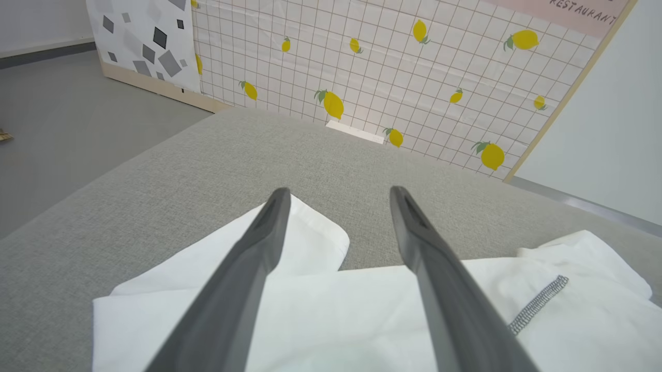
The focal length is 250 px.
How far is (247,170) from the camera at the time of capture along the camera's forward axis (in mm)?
302

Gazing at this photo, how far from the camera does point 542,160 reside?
0.954 m

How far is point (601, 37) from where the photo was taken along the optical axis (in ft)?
1.947

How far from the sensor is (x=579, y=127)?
0.856m

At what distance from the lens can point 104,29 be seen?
98.2cm

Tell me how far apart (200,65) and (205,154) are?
826 mm

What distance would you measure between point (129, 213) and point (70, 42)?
1696 millimetres

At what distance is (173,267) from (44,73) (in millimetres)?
1571

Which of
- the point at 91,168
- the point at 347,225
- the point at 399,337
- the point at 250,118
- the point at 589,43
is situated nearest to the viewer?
the point at 399,337

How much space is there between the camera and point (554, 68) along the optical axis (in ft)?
2.166

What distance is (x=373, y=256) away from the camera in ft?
0.781

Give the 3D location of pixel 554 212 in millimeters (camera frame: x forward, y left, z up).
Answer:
(363, -333, -53)

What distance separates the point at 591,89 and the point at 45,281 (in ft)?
4.202

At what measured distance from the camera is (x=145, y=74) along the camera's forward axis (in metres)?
1.053

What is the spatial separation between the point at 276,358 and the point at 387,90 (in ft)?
2.631

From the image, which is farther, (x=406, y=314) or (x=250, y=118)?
(x=250, y=118)

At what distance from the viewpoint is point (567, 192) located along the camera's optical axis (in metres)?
0.987

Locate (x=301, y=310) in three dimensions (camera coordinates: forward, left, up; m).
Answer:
(0.189, 0.020, -0.100)

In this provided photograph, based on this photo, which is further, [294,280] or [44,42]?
[44,42]

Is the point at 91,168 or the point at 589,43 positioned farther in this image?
the point at 91,168

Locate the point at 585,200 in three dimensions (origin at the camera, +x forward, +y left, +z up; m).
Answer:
(0.985, -1.041, -0.099)

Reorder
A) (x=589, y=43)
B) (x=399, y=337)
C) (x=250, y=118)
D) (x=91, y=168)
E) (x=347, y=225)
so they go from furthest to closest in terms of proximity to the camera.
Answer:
(x=91, y=168)
(x=589, y=43)
(x=250, y=118)
(x=347, y=225)
(x=399, y=337)

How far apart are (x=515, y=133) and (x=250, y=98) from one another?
36.16 inches
